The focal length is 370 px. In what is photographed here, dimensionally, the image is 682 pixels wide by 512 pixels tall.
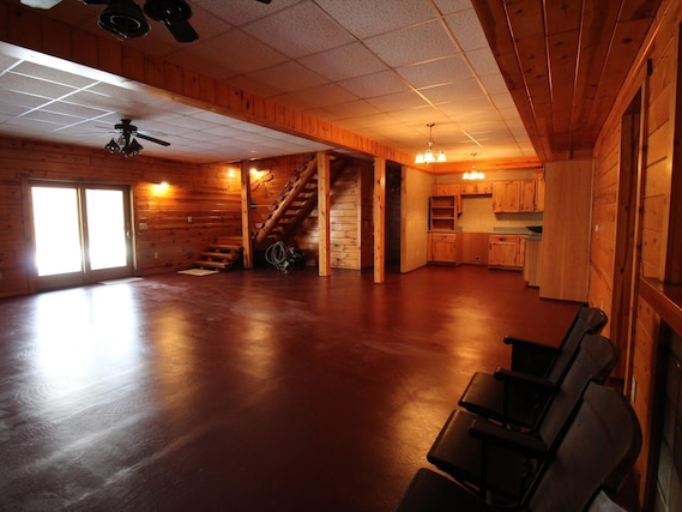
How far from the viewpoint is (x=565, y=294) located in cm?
573

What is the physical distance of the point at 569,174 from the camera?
5448mm

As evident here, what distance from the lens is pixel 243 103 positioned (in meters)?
4.08

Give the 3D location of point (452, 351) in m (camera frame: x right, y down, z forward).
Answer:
(1.11, 0.96, 3.68)

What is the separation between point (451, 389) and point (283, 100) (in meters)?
3.59

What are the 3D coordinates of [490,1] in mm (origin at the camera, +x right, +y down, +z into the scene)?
(702, -1190, 1727)

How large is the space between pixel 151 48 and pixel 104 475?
3.08 m

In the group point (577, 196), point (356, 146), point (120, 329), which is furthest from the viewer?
point (356, 146)

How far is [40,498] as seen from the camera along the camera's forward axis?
5.96 feet

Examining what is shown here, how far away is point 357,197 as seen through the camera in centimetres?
908

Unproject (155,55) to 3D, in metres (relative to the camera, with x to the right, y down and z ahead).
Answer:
(-1.59, -1.72, 3.17)

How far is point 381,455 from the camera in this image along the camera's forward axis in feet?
7.00

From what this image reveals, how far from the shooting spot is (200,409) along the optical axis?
2.64 m

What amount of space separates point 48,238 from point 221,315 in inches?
176

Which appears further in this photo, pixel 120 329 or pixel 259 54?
pixel 120 329

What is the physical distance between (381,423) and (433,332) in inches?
78.8

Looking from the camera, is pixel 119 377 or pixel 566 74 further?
pixel 119 377

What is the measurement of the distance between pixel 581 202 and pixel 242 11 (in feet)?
17.0

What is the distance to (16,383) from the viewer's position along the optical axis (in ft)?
10.0

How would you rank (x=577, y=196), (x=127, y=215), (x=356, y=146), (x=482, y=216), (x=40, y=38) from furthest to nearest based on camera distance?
(x=482, y=216)
(x=127, y=215)
(x=356, y=146)
(x=577, y=196)
(x=40, y=38)

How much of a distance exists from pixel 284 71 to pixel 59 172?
578 cm

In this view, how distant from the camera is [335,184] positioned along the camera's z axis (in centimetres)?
938

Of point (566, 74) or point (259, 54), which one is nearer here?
point (566, 74)
